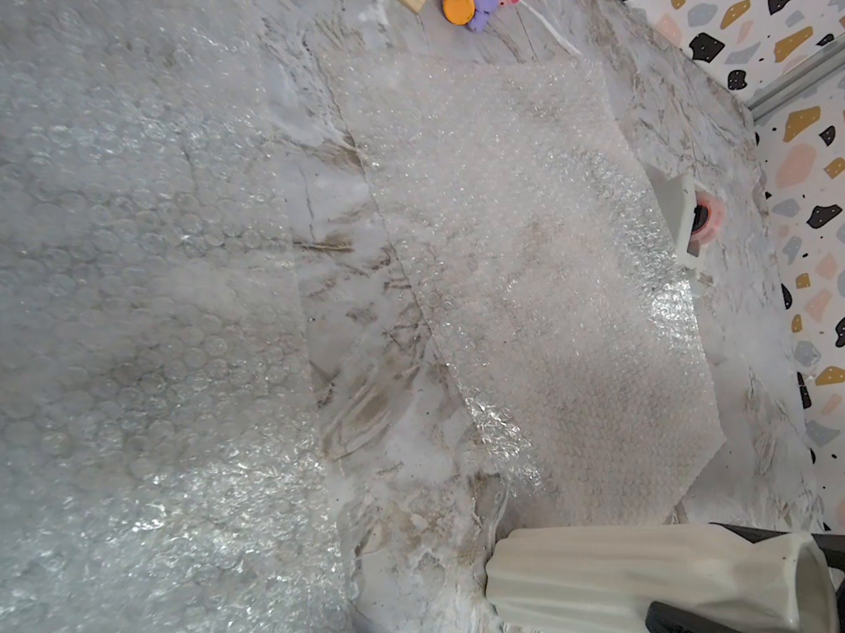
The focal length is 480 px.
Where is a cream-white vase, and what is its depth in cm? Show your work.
Location: (575, 581)
Edges: (486, 587), (833, 591)
Apparent span = √((833 - 486)² + (591 - 587)²) = 347 px
Physical span ≈ 18.0 cm
Distance from the camera = focal length · physical span / apparent span = 480 · 18.0 / 347 = 24.9 cm
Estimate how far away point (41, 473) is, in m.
0.196
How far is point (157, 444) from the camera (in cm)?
22.1
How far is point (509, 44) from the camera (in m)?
0.423
